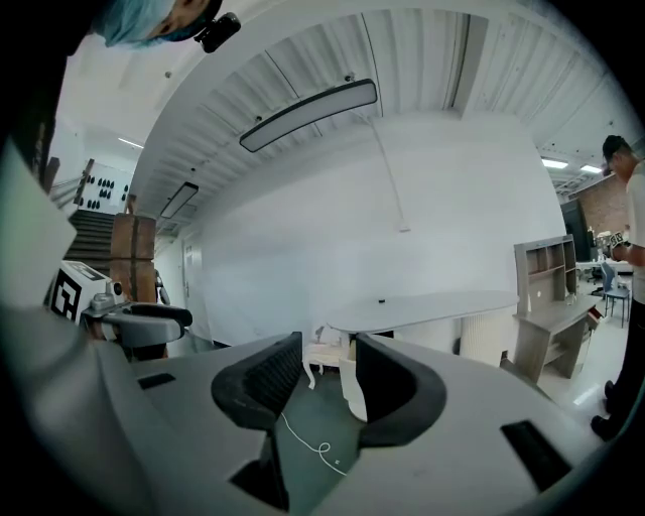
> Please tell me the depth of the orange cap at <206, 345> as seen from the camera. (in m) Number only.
Not in view
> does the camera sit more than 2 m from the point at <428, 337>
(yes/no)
No
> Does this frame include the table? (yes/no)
Yes
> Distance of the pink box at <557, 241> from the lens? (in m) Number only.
No pink box visible
